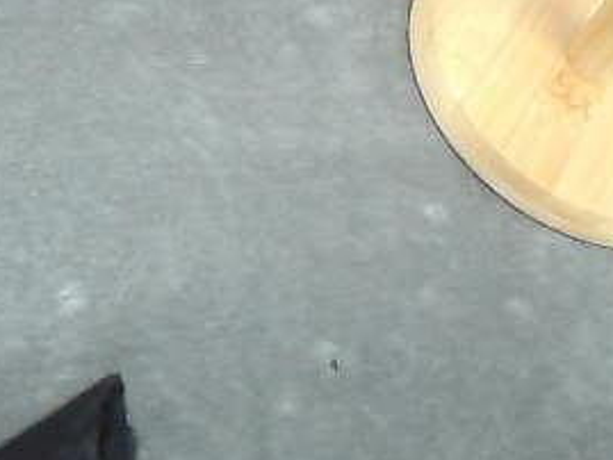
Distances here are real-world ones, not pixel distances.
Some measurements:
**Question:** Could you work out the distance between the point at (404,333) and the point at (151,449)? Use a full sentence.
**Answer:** The segment joining the point at (404,333) and the point at (151,449) has a length of 8.8 centimeters.

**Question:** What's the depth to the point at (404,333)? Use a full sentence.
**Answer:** The point at (404,333) appears at a camera distance of 33.7 centimeters.

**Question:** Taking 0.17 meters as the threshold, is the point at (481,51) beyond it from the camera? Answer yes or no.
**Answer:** Yes.

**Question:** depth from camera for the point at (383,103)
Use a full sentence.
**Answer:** The point at (383,103) lies at roughly 37.9 centimeters from the camera.

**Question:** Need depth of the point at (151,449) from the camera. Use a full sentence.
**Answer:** From the lens, the point at (151,449) is about 29.8 centimeters away.

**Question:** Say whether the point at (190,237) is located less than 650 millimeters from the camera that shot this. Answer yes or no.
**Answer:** Yes.

